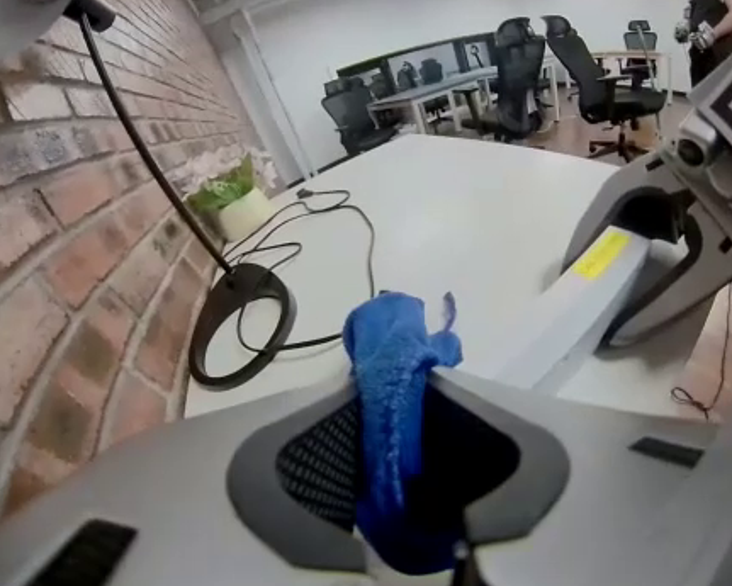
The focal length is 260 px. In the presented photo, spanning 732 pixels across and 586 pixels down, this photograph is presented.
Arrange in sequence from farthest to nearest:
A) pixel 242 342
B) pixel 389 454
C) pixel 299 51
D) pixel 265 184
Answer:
pixel 299 51, pixel 265 184, pixel 242 342, pixel 389 454

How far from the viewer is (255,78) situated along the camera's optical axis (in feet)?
8.121

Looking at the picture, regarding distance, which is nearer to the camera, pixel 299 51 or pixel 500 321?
pixel 500 321

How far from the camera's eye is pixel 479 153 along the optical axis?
0.402 metres

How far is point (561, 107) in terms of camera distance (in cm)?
222.5

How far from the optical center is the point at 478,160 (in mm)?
384

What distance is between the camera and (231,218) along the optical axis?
501 millimetres

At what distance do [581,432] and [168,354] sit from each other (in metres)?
0.349

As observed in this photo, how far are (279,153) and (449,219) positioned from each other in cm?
360.1

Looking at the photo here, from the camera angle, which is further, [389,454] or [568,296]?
[568,296]

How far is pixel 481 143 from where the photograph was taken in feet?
1.435

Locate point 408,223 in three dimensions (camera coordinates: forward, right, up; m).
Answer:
(0.322, 0.055, 0.091)

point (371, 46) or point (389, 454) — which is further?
point (371, 46)

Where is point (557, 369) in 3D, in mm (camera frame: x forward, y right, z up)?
(106, 91, -41)

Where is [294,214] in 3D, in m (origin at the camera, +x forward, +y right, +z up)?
(0.509, -0.151, 0.159)

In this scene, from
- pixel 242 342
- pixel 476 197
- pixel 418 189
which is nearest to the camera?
pixel 242 342

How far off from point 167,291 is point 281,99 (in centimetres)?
357.7

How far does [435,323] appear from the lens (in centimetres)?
20.3

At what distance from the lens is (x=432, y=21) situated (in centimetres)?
238.7

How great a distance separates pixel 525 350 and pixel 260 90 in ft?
12.696

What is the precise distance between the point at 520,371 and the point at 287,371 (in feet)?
0.616

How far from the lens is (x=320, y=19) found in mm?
2183

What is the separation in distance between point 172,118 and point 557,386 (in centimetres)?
86.7
